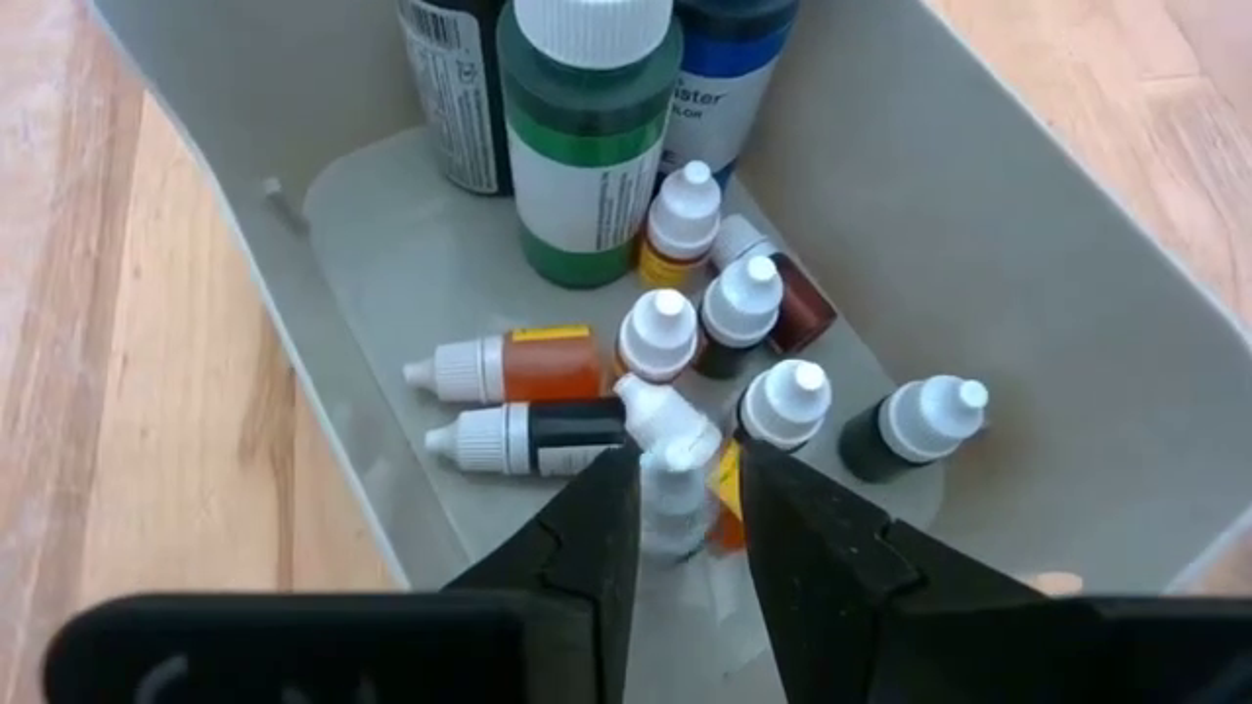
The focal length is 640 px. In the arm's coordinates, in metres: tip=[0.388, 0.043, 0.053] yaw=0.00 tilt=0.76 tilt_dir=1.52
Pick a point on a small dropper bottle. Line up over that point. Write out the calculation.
Small dropper bottle: pixel (675, 480)
Going straight down, the gripper lands at: (678, 482)
Error right in the image ≈ 0.000 m
Error up in the image ≈ 0.001 m
Image right, in the arm's axes = (cos(yaw), sin(yaw)) = (cos(0.00), sin(0.00)) = (1.000, 0.000)
Image up, in the arm's axes = (-sin(yaw), cos(yaw)) = (0.000, 1.000)
Move = error right × image right + error up × image up = 0.000 × (1.000, 0.000) + 0.001 × (0.000, 1.000) = (0.000, 0.001) m
Target = tip + move = (0.388, 0.043) + (0.000, 0.001) = (0.388, 0.044) m
Distance to move = √(0.000² + 0.001²) = 0.001 m
Lined up before the move (within 0.02 m)? 0.001 < 0.02, so yes
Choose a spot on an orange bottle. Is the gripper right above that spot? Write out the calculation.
Orange bottle: pixel (513, 364)
Going straight down, the gripper lands at: (678, 482)
Error right in the image ≈ -0.036 m
Error up in the image ≈ 0.031 m
Image right, in the arm's axes = (cos(yaw), sin(yaw)) = (cos(0.00), sin(0.00)) = (1.000, 0.000)
Image up, in the arm's axes = (-sin(yaw), cos(yaw)) = (0.000, 1.000)
Move = error right × image right + error up × image up = -0.036 × (1.000, 0.000) + 0.031 × (0.000, 1.000) = (-0.036, 0.031) m
Target = tip + move = (0.388, 0.043) + (-0.036, 0.031) = (0.352, 0.074) m
Distance to move = √((-0.036)² + 0.031²) = 0.048 m
Lined up (within 0.02 m)? 0.048 ≥ 0.02, so no
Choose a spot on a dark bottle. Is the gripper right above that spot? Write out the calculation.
Dark bottle: pixel (904, 425)
Going straight down, the gripper lands at: (678, 482)
Error right in the image ≈ 0.050 m
Error up in the image ≈ 0.014 m
Image right, in the arm's axes = (cos(yaw), sin(yaw)) = (cos(0.00), sin(0.00)) = (1.000, 0.000)
Image up, in the arm's axes = (-sin(yaw), cos(yaw)) = (0.000, 1.000)
Move = error right × image right + error up × image up = 0.050 × (1.000, 0.000) + 0.014 × (0.000, 1.000) = (0.050, 0.014) m
Target = tip + move = (0.388, 0.043) + (0.050, 0.014) = (0.438, 0.057) m
Distance to move = √(0.050² + 0.014²) = 0.052 m
Lined up (within 0.02 m)? 0.052 ≥ 0.02, so no
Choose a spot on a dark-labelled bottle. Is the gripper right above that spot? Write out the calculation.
Dark-labelled bottle: pixel (529, 439)
Going straight down, the gripper lands at: (678, 482)
Error right in the image ≈ -0.032 m
Error up in the image ≈ 0.014 m
Image right, in the arm's axes = (cos(yaw), sin(yaw)) = (cos(0.00), sin(0.00)) = (1.000, 0.000)
Image up, in the arm's axes = (-sin(yaw), cos(yaw)) = (0.000, 1.000)
Move = error right × image right + error up × image up = -0.032 × (1.000, 0.000) + 0.014 × (0.000, 1.000) = (-0.032, 0.014) m
Target = tip + move = (0.388, 0.043) + (-0.032, 0.014) = (0.356, 0.057) m
Distance to move = √((-0.032)² + 0.014²) = 0.035 m
Lined up (within 0.02 m)? 0.035 ≥ 0.02, so no
